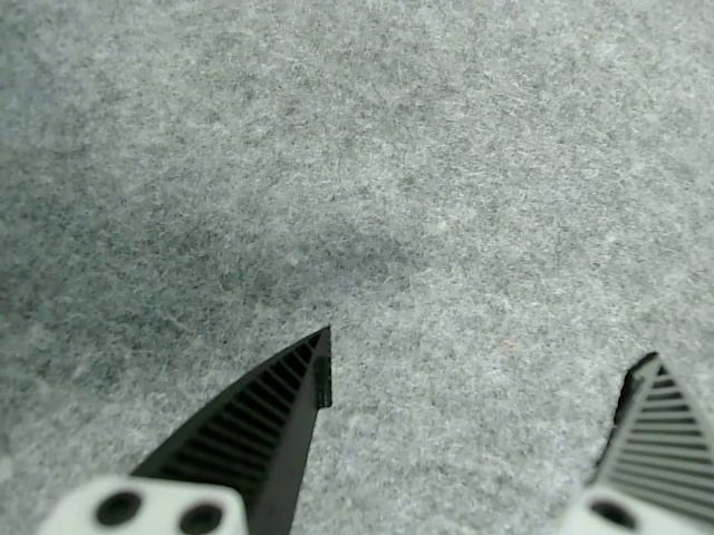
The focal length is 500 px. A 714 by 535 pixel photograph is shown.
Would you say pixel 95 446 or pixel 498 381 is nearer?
pixel 95 446

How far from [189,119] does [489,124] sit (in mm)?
111

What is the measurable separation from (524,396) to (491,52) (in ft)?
0.441

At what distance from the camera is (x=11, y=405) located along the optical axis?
5.60 inches

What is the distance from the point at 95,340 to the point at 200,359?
0.031 meters

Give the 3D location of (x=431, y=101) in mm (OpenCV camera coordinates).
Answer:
(28, -64, 193)

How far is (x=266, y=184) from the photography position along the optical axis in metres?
0.172

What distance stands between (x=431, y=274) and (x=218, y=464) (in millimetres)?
108

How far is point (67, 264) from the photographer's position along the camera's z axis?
154 mm

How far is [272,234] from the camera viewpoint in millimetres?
168

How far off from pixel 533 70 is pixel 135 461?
0.201m

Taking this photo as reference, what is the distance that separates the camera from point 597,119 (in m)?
0.206

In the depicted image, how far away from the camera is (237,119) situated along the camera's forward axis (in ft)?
0.578

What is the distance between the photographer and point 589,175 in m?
0.198

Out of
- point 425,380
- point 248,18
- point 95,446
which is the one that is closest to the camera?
point 95,446

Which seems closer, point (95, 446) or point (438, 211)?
point (95, 446)

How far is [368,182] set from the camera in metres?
0.180

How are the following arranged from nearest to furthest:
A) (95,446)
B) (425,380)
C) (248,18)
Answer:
(95,446) < (425,380) < (248,18)

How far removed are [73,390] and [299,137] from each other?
4.23 inches

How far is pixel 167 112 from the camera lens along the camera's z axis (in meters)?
0.172

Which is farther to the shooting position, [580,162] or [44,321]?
[580,162]

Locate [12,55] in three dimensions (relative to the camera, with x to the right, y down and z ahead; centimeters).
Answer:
(-11.5, -7.1, 16.7)

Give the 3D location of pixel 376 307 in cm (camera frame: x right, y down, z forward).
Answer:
(0.7, 1.3, 16.9)
